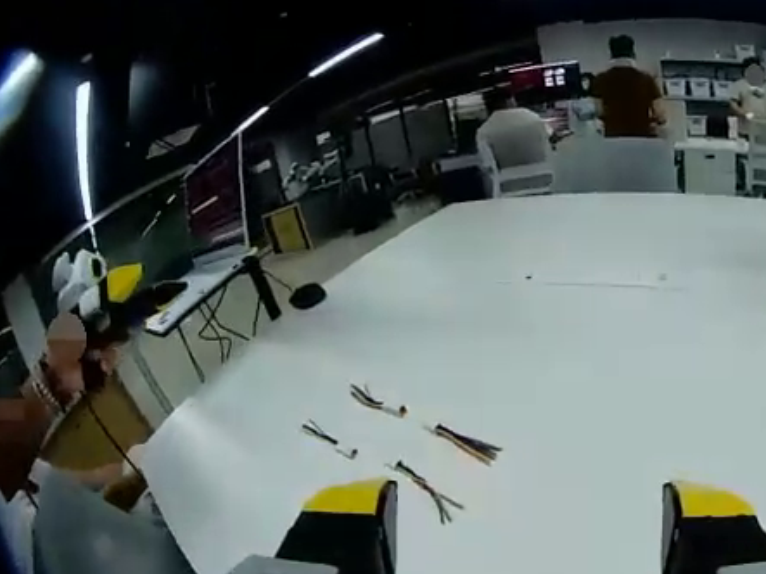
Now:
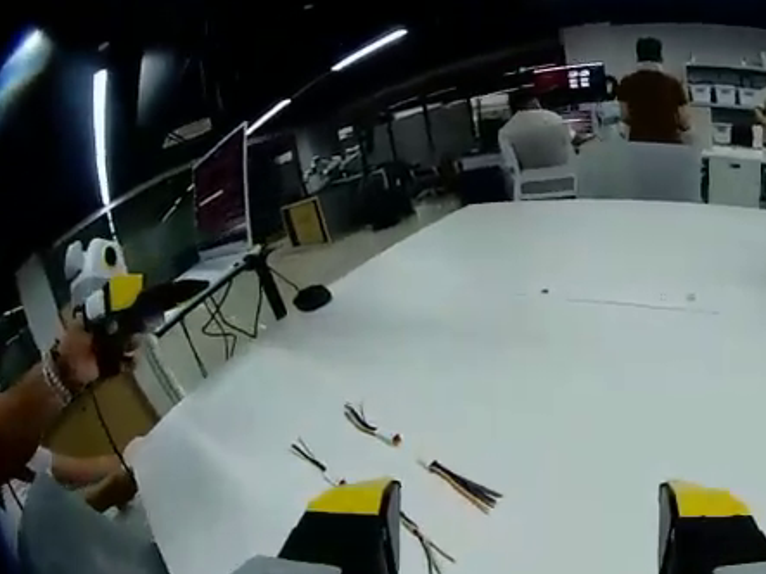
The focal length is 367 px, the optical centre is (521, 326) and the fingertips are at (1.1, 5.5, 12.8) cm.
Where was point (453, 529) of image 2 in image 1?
[460, 482]
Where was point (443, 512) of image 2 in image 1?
[449, 468]
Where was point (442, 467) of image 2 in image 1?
[446, 429]
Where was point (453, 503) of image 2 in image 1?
[458, 461]
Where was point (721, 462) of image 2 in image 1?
[701, 434]
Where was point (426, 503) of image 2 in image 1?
[432, 463]
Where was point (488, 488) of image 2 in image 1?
[489, 444]
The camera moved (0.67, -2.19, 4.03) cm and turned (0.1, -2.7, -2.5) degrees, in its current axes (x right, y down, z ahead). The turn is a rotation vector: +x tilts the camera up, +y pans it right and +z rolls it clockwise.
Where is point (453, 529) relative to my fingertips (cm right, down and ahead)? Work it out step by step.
Match in image 1: (460, 482)
Lens distortion: too large to triangulate
Depth ≈ 23.3 cm
Right of the camera ≈ -4.9 cm
Down from the camera ≈ 14.7 cm
From the fingertips = (right, down, depth) − fingertips = (-4.9, 14.7, 23.3) − (1.1, 5.5, 12.8) = (-6.0, 9.2, 10.5) cm
Between the fingers? no
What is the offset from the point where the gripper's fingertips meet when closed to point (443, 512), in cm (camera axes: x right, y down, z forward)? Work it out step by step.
Match in image 1: (449, 468)
Lens distortion: too large to triangulate
Depth ≈ 24.7 cm
Right of the camera ≈ -5.9 cm
Down from the camera ≈ 14.1 cm
From the fingertips = (right, down, depth) − fingertips = (-5.9, 14.1, 24.7) − (1.1, 5.5, 12.8) = (-7.0, 8.6, 11.9) cm
Between the fingers? no
